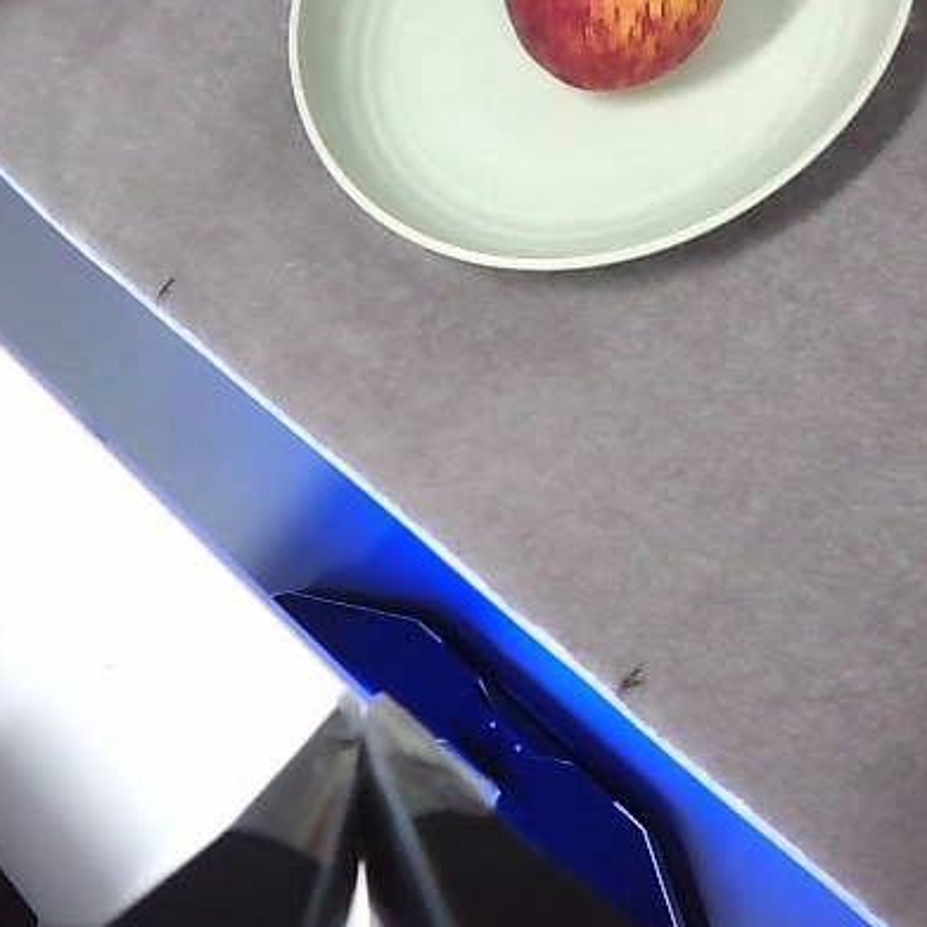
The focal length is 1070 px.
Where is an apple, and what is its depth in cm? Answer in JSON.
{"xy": [608, 24], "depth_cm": 31.6}
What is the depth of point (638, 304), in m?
0.342
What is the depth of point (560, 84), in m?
0.365
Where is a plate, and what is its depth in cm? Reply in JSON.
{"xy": [491, 162], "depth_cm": 36.7}
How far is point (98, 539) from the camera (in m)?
0.381
